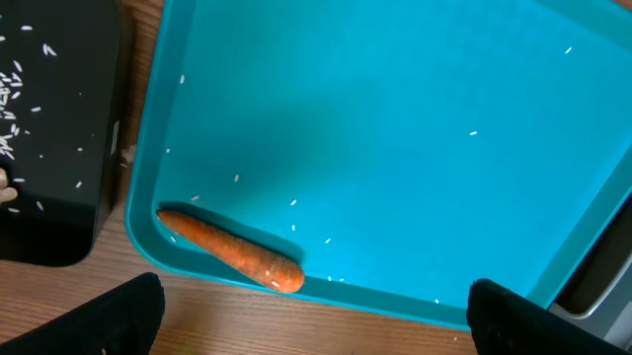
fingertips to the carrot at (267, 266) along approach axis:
129 millimeters.
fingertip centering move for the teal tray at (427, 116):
88 millimeters to the right, 4 millimeters up.
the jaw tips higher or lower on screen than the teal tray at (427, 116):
Lower.
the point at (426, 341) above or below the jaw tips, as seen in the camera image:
Below.
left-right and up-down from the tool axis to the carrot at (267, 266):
39 millimeters to the left, 104 millimeters down.
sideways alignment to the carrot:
39 millimeters to the left.
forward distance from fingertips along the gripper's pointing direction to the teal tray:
179 millimeters.
